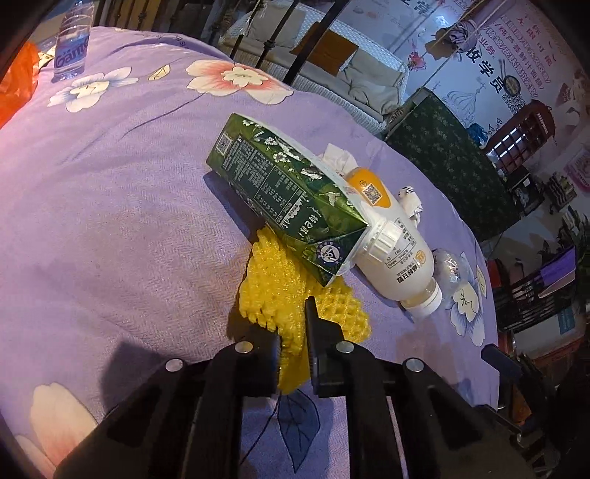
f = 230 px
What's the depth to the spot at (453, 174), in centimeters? 175.6 centimeters
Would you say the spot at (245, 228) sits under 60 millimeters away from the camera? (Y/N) N
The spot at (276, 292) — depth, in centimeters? 10.7 centimeters
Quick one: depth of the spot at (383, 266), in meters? 0.159 meters
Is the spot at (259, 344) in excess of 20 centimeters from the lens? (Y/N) N
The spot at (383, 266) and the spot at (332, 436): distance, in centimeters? 12.5 centimeters
